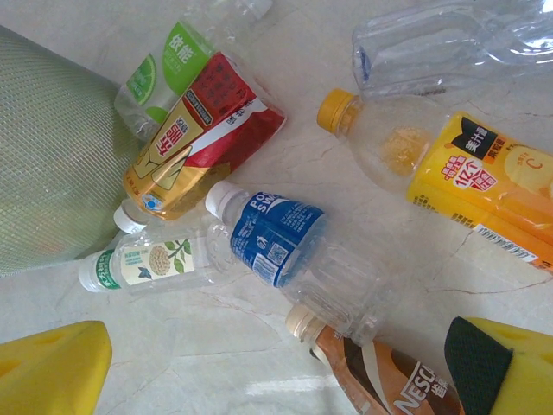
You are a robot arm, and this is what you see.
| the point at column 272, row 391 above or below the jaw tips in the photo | below |
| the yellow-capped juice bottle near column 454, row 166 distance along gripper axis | 11.1 cm |
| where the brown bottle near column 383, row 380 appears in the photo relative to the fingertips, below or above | below |
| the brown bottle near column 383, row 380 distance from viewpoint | 21.5 cm |
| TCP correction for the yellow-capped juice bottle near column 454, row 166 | 9.9 cm to the right and 1.1 cm up |
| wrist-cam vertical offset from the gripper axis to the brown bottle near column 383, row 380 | 12.1 cm down |
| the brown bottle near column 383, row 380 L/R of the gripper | right |
